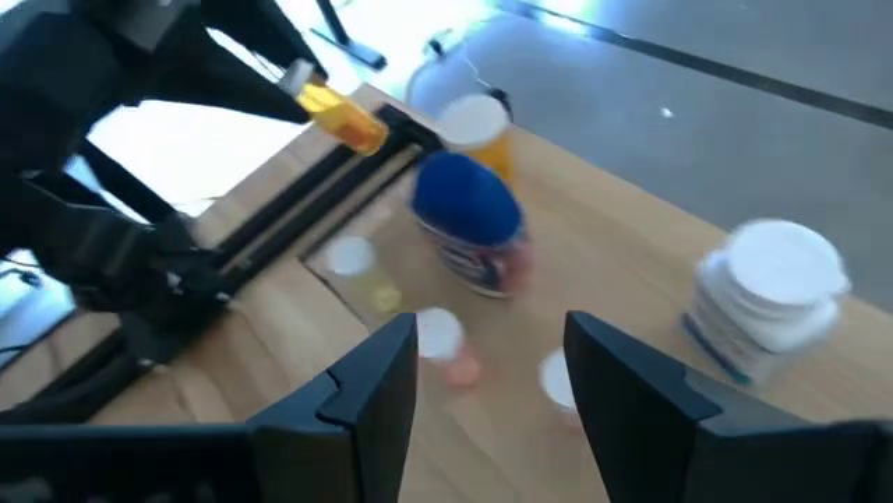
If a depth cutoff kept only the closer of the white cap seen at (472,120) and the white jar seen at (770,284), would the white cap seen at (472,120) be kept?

No

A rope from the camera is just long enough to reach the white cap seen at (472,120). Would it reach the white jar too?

Yes

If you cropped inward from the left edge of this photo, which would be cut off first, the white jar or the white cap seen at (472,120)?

The white cap

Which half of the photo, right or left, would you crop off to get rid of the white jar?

Right

